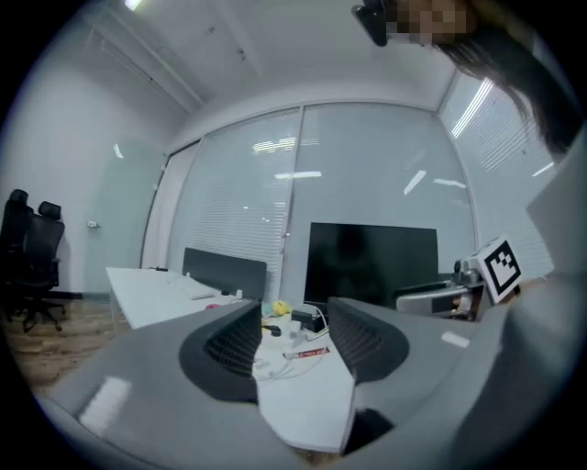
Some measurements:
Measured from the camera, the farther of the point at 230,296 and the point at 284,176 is the point at 284,176.
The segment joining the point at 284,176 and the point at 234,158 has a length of 56.2 cm.
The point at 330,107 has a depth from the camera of 92.7 cm.
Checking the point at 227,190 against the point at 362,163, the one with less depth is the point at 362,163.
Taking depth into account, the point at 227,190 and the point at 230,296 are 77.2 cm apart.
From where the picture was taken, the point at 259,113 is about 107.9 cm away.
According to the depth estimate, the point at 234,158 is 105.8 cm from the camera.
